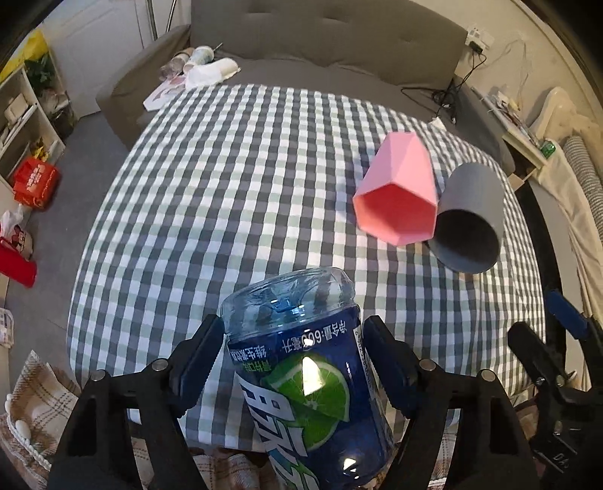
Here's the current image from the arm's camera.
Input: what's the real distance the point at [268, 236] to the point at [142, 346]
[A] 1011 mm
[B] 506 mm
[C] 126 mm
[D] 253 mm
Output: [C] 126 mm
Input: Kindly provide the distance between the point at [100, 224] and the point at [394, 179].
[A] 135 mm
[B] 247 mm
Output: [B] 247 mm
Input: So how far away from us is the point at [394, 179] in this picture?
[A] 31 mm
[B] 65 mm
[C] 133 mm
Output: [C] 133 mm
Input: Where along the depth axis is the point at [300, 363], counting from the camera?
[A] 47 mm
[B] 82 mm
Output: [B] 82 mm
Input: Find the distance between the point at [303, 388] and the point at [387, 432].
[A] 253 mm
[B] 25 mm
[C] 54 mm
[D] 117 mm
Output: [C] 54 mm
